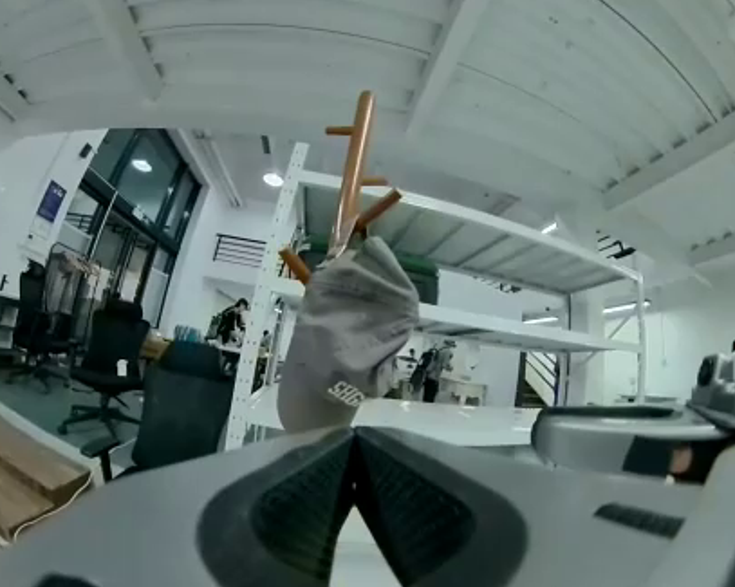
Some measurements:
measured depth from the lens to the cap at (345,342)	266mm
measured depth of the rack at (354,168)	412mm
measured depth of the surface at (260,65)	1364mm
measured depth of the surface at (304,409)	294mm
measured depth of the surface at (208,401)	1212mm
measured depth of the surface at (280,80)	1478mm
